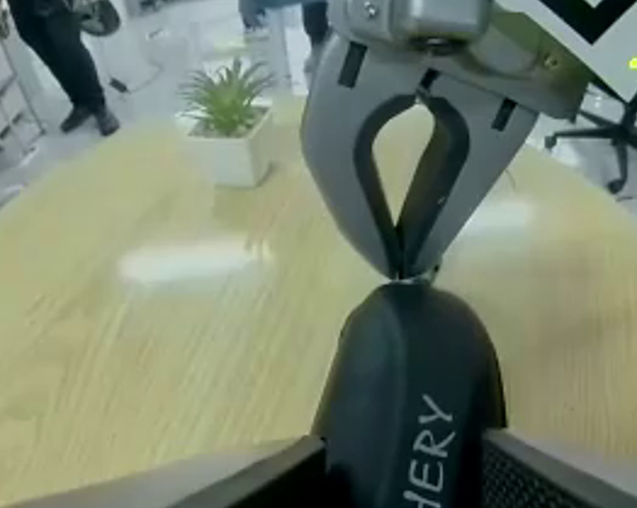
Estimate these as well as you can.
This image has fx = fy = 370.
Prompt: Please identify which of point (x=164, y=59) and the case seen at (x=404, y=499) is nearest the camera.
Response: case seen at (x=404, y=499)

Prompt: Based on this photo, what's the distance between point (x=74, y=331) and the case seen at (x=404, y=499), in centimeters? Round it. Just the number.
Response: 21

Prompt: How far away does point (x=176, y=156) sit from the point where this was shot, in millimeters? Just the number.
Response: 327

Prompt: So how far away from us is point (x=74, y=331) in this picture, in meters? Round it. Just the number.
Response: 0.22

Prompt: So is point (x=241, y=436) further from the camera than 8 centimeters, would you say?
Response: Yes.

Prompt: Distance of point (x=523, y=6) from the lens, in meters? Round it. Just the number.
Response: 0.08

